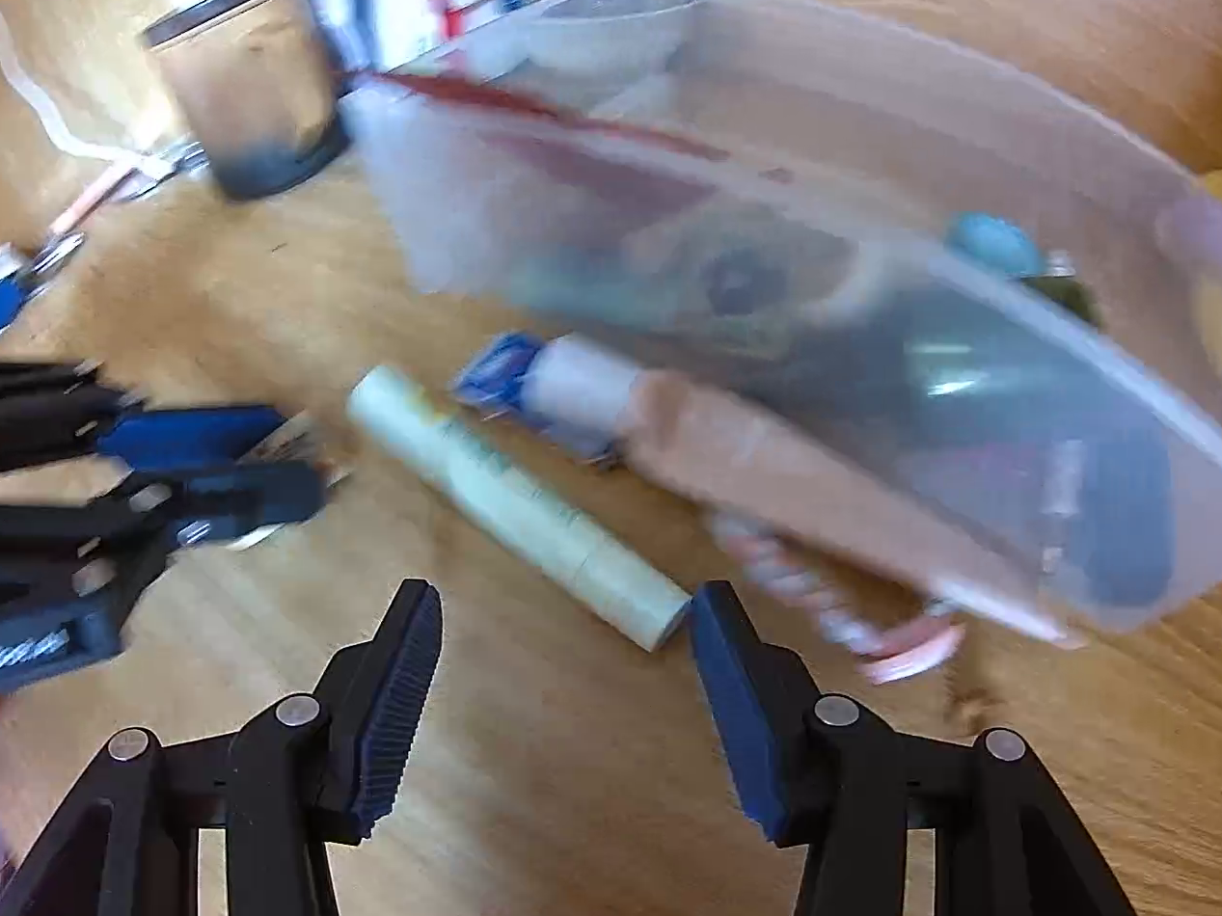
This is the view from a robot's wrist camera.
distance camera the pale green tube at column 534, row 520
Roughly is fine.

~13 centimetres

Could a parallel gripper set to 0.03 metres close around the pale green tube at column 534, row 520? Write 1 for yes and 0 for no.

1

